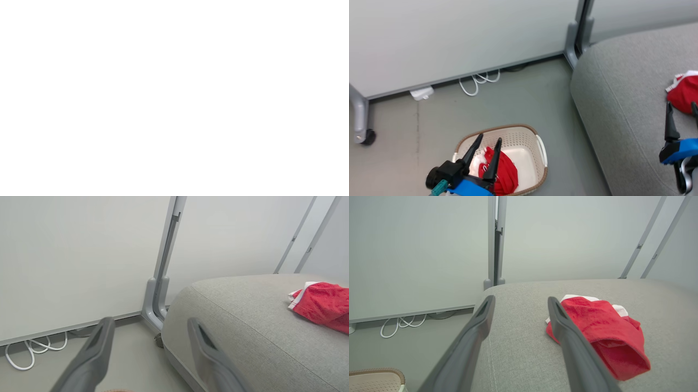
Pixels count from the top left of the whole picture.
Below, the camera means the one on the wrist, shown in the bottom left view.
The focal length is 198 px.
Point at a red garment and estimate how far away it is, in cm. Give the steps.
Position in the image: (340, 309)
Endpoints: (333, 329), (347, 287)
Apparent size = sqrt((347 - 333)^2 + (329 - 287)^2) = 44 px
True size: about 9.5 cm
Distance = focal length * true size / apparent size = 198 * 9.5 / 44 = 42.8 cm
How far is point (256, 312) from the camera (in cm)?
46.9
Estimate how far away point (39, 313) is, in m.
0.617
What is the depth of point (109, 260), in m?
0.663
